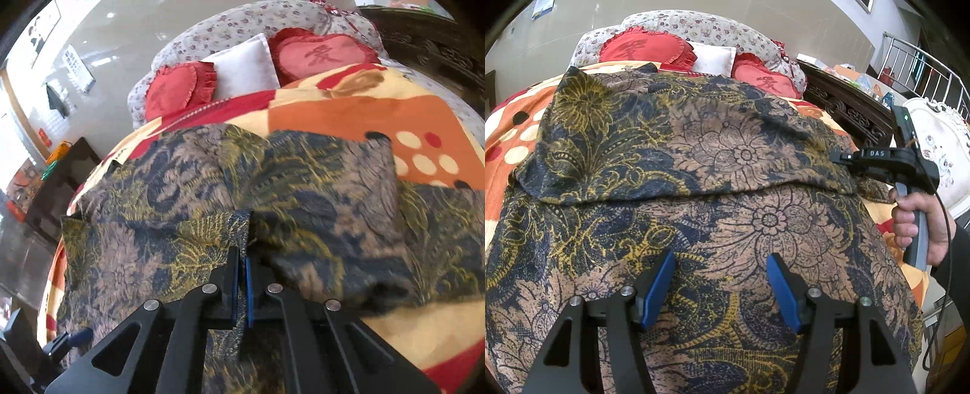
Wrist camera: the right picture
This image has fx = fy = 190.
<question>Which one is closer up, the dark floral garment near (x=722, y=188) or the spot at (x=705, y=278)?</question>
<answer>The spot at (x=705, y=278), it seems.</answer>
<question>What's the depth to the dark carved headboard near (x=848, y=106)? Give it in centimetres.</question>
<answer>The depth is 81.5cm.</answer>
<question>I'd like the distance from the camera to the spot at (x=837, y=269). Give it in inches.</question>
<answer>The spot at (x=837, y=269) sits about 5.2in away.</answer>
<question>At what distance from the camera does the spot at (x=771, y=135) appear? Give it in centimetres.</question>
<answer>The spot at (x=771, y=135) sits about 23.1cm away.</answer>
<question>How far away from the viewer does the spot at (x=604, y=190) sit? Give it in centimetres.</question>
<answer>Close to 12.3cm.</answer>
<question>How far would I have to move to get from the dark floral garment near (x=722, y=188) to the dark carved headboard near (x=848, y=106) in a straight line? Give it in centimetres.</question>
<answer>My estimate is 119.8cm.</answer>
